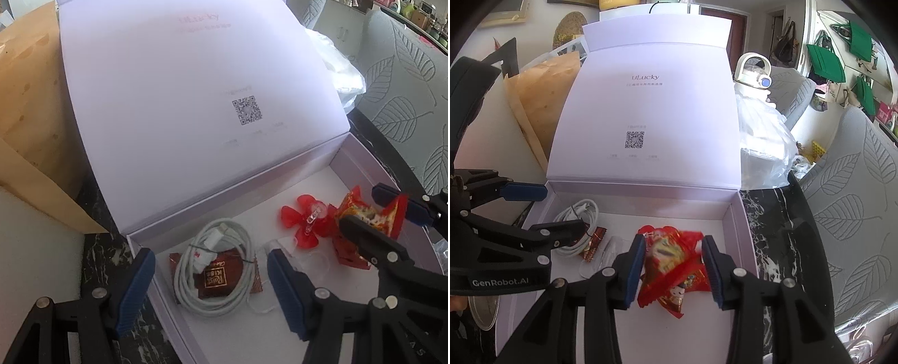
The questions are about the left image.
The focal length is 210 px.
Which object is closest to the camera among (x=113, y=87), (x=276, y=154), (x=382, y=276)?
(x=382, y=276)

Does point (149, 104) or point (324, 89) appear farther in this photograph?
point (324, 89)

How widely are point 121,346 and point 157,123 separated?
0.185 meters

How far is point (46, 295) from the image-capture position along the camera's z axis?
106 millimetres

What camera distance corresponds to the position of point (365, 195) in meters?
0.191

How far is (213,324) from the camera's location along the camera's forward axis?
13.9 centimetres

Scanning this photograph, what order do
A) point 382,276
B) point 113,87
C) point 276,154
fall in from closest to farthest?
1. point 382,276
2. point 113,87
3. point 276,154

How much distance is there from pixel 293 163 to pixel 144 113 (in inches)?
4.73

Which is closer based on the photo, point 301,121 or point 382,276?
point 382,276

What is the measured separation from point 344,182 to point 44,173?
31.1 centimetres

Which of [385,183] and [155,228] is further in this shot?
[385,183]

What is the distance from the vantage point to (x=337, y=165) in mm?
216

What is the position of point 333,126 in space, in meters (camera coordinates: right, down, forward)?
(0.104, -0.053, 0.174)

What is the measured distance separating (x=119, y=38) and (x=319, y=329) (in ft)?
0.664

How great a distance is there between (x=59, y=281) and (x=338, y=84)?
331 millimetres

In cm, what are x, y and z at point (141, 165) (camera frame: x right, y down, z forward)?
(-5.1, -1.1, 12.4)

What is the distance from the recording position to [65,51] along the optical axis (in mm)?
102

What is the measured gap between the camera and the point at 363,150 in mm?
176

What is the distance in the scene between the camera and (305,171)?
19.7 centimetres

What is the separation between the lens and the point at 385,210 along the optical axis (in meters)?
0.117

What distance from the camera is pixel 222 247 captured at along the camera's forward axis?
0.516ft

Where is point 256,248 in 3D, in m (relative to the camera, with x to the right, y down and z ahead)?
(0.029, 0.057, 0.174)

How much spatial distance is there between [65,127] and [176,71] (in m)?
0.113
